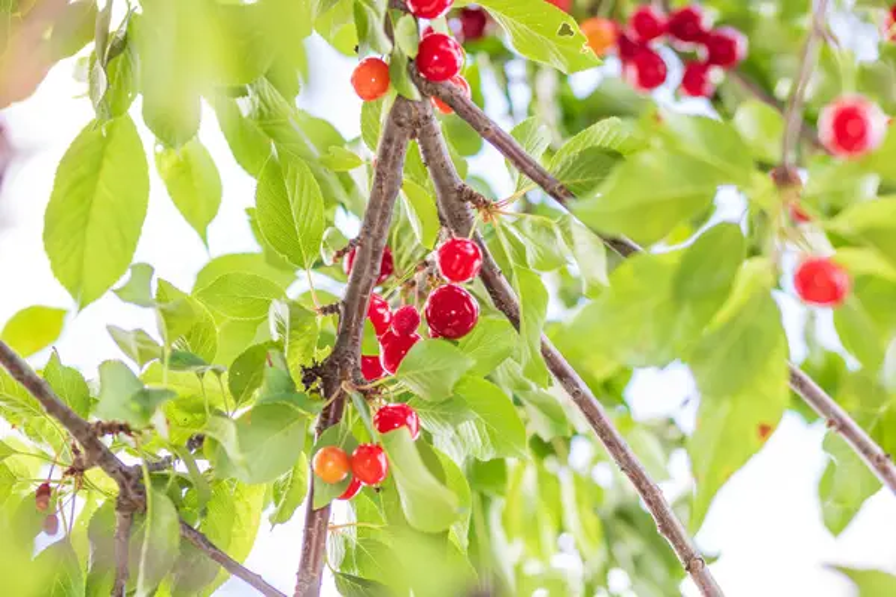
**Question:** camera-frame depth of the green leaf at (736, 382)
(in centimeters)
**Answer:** 38.2 cm or so.

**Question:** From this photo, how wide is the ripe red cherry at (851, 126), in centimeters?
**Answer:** 2.1 cm, roughly.

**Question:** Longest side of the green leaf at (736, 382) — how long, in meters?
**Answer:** Approximately 0.072 m.

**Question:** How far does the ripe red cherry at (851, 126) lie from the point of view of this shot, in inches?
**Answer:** About 17.8 in from the camera.

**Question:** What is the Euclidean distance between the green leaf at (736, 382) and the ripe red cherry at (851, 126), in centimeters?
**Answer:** Close to 11.4 cm.

